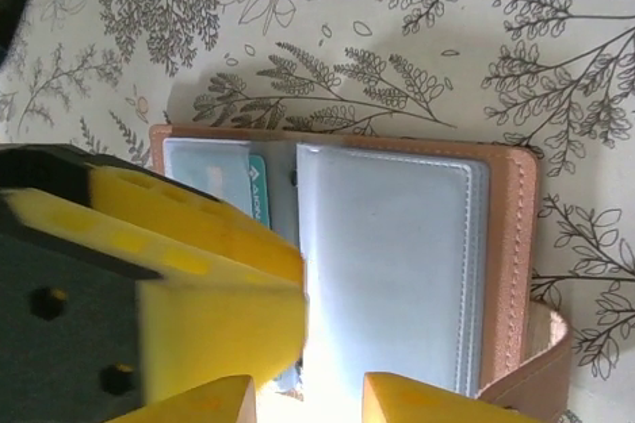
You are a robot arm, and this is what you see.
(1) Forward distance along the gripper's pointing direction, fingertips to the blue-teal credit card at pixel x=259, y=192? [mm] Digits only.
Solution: 98
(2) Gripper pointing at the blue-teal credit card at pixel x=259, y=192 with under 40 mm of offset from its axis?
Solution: yes
